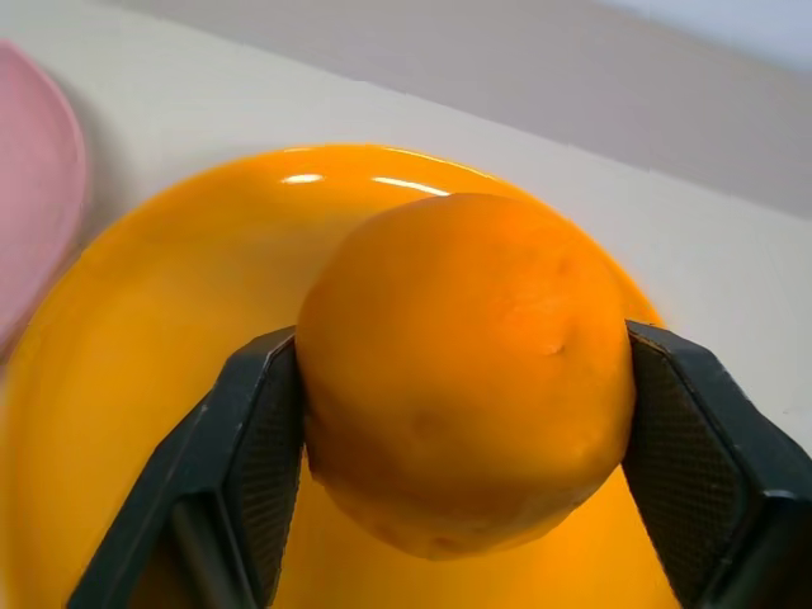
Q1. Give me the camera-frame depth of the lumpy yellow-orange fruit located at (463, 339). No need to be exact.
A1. 7 cm

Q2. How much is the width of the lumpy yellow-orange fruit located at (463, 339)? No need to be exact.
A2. 5 cm

